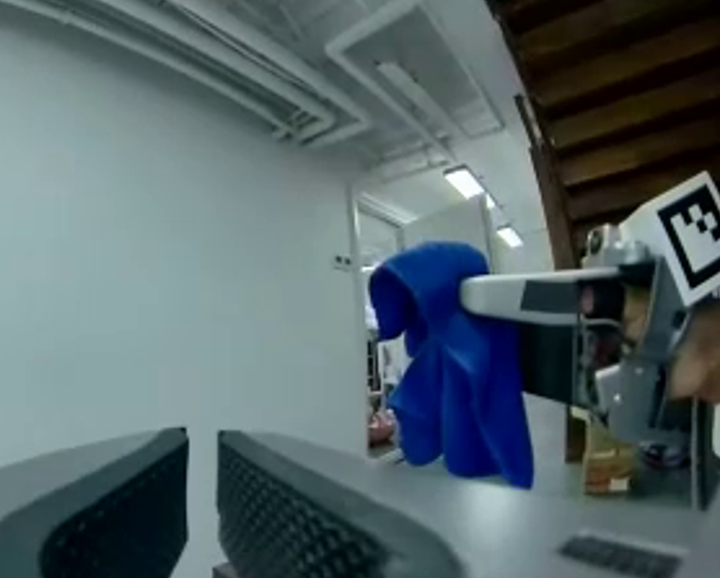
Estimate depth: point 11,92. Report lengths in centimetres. It's roughly 92.3 cm from the lens.
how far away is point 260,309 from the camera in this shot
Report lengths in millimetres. About 1952 mm.
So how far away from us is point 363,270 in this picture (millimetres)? Approximately 3081 mm.
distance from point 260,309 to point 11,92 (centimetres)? Best guess: 151.8 cm.
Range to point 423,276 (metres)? Maybe 0.280 m.
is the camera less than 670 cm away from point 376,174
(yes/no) Yes
